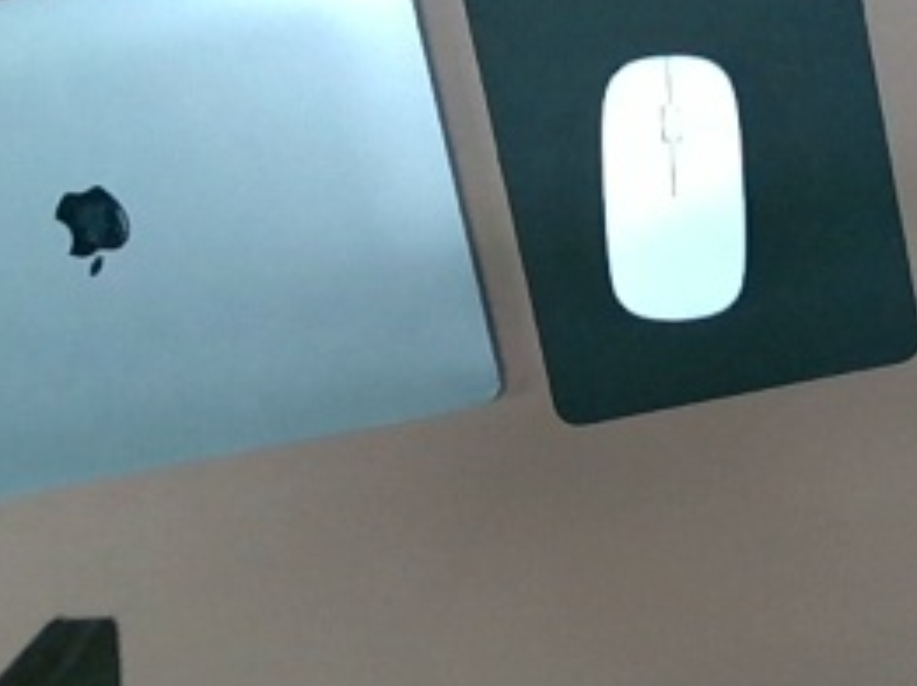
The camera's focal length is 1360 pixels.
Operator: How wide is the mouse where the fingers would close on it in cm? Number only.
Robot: 5.7
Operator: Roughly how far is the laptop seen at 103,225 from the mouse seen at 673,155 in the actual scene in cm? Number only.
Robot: 24.5
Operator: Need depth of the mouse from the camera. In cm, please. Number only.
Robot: 56.8
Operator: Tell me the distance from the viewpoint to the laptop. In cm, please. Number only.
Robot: 57.8
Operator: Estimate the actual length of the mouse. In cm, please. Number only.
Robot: 11.3
